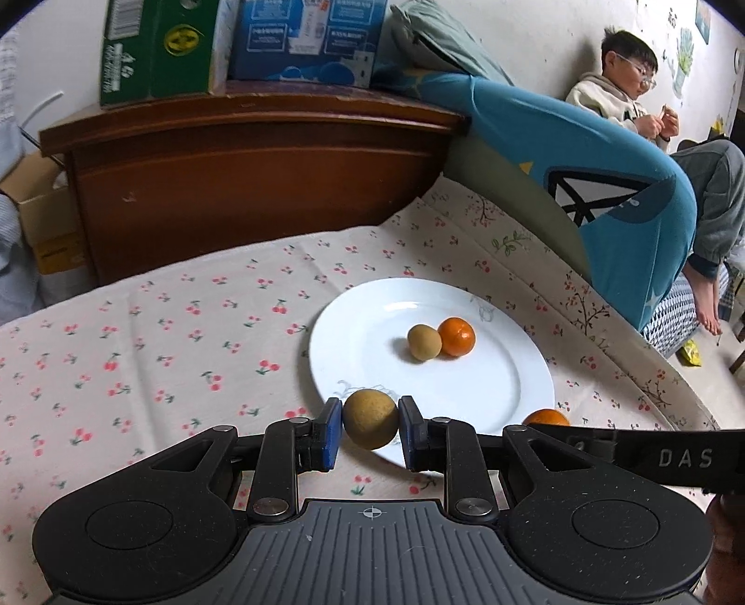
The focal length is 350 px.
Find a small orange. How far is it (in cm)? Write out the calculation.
Pixel: (456, 332)
Opposite edges: (453, 317), (461, 355)
Apparent span = √((461 - 453)² + (355 - 317)²) = 39 px
Real span ≈ 3.2 cm
Depth = focal length · real span / apparent span = 350 · 3.2 / 39 = 28.7 cm
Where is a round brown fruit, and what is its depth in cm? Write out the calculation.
Pixel: (368, 412)
Opposite edges: (370, 389), (370, 449)
Apparent span = 449 - 389 = 60 px
Real span ≈ 2.6 cm
Depth = focal length · real span / apparent span = 350 · 2.6 / 60 = 15.2 cm
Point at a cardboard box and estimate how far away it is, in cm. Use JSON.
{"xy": [296, 41], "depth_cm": 41.2}
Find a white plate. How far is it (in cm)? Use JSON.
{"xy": [495, 385], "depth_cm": 27.1}
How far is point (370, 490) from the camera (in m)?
0.194
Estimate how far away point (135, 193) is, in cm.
27.7
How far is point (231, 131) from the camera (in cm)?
28.6
